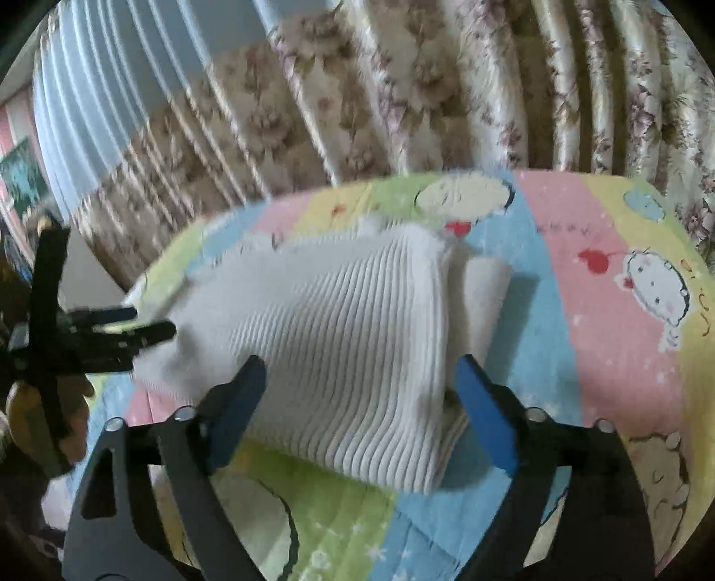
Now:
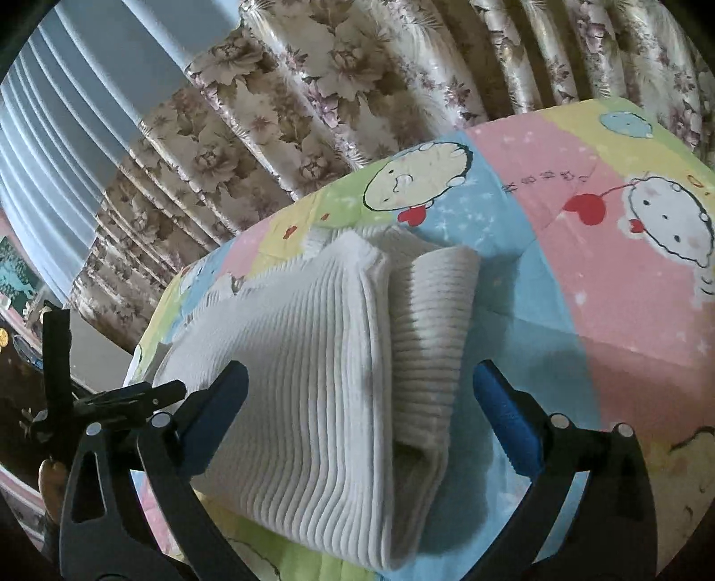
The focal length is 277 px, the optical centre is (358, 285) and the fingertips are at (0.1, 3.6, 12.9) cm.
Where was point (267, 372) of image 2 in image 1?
[314, 319]
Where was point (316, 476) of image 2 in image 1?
[364, 411]
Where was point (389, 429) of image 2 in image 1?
[441, 376]
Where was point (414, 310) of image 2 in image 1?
[464, 298]
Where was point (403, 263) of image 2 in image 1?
[458, 261]
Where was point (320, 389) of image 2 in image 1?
[375, 341]
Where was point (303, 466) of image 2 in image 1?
[351, 402]
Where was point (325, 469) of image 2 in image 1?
[374, 407]
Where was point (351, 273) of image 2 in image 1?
[418, 257]
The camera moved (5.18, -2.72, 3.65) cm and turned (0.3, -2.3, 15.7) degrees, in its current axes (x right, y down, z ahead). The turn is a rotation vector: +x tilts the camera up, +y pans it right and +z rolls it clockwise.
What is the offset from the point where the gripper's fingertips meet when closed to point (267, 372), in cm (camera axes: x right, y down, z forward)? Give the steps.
Match in image 1: (314, 319)
Lens distortion: too large to triangulate
Estimated depth ≈ 16.7 cm
Right of the camera ≈ -5.9 cm
Down from the camera ≈ 5.7 cm
Offset = (right, down, depth) − fingertips = (-5.9, 5.7, 16.7) − (0.1, 3.6, 12.9) = (-6.0, 2.1, 3.8) cm
Between the fingers? no
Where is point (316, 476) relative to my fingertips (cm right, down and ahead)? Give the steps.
Match in image 1: (364, 411)
Lens distortion: too large to triangulate
Estimated depth ≈ 11.4 cm
Right of the camera ≈ -2.1 cm
Down from the camera ≈ 9.6 cm
Offset = (right, down, depth) − fingertips = (-2.1, 9.6, 11.4) − (0.1, 3.6, 12.9) = (-2.2, 6.0, -1.5) cm
Between the fingers? no
